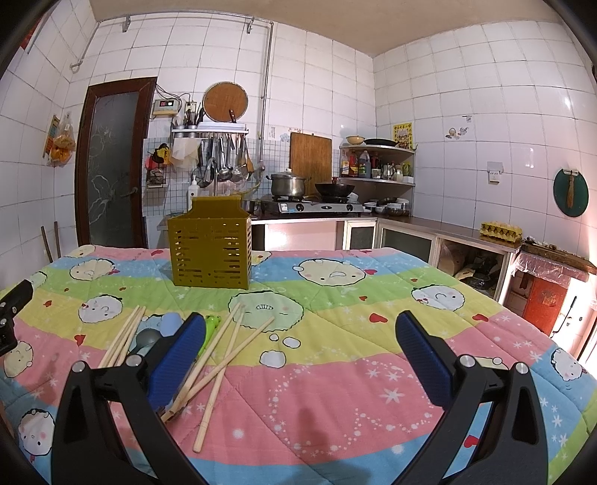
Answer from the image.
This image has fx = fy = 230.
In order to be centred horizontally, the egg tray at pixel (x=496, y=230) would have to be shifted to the left.
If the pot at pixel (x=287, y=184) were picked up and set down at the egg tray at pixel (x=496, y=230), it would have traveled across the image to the right.
